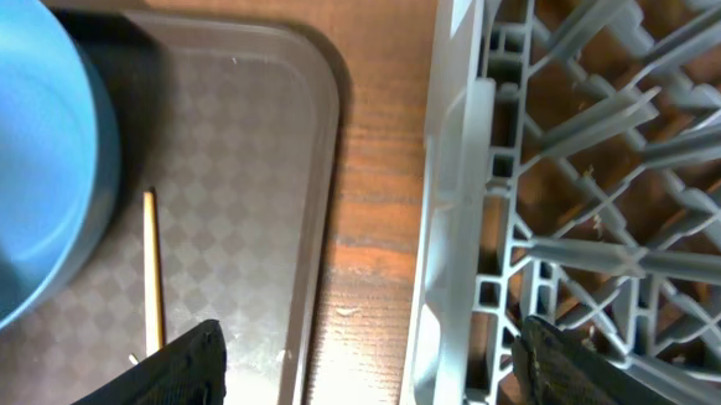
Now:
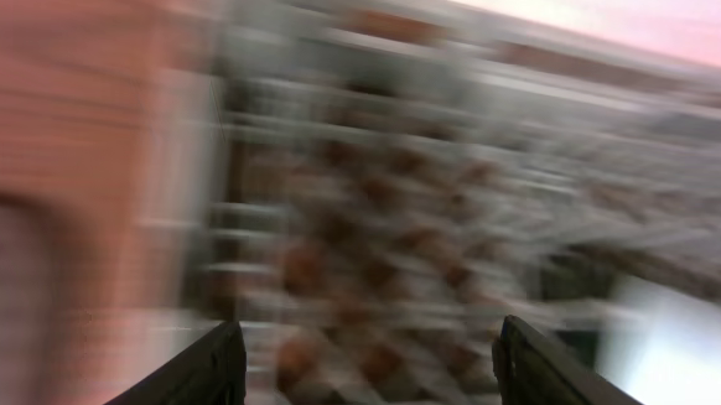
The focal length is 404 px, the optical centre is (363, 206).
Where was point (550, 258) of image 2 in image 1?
out of view
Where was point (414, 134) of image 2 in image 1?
out of view
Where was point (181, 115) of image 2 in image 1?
out of view
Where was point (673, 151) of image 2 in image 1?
out of view
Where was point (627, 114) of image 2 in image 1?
out of view
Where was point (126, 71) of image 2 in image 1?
out of view
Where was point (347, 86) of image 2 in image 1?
out of view
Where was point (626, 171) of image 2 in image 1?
out of view
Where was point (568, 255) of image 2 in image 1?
out of view
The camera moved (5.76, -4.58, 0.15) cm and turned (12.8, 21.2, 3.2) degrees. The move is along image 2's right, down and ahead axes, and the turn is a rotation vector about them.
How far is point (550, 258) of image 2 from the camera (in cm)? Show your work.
In image 1: out of view, so can't triangulate
Depth ≈ 29.4 cm
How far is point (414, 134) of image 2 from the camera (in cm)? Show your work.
In image 1: out of view, so can't triangulate
Depth ≈ 28.5 cm
